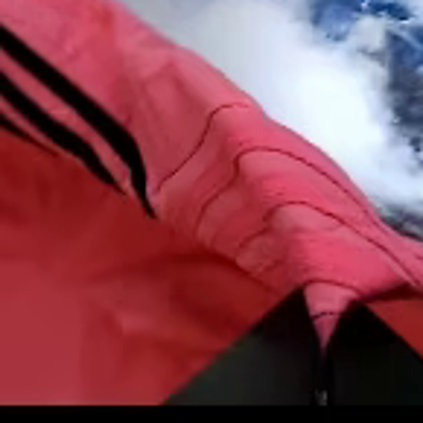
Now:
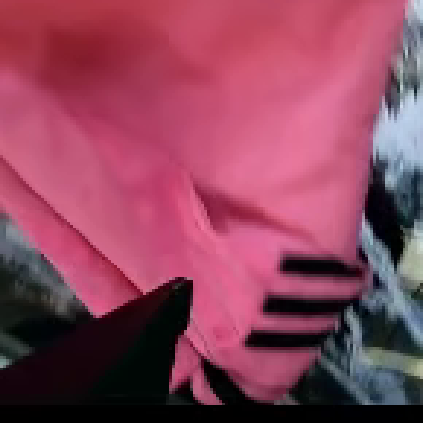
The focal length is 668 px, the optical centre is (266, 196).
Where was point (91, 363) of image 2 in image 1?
on the gripper
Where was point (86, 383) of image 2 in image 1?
on the gripper
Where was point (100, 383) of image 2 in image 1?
on the gripper
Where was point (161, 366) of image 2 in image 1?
on the gripper
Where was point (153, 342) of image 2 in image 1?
on the gripper
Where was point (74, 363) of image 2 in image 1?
on the gripper
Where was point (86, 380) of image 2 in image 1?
on the gripper
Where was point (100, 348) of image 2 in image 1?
on the gripper
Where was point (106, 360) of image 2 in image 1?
on the gripper
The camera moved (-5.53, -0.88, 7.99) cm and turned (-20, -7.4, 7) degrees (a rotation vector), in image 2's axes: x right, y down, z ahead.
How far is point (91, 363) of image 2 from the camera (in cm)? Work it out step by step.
Same point in image 1: it moves with the camera, so can't triangulate
Depth: about 11.6 cm
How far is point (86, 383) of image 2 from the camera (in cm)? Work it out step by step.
Same point in image 1: it moves with the camera, so can't triangulate
Depth: about 11.1 cm
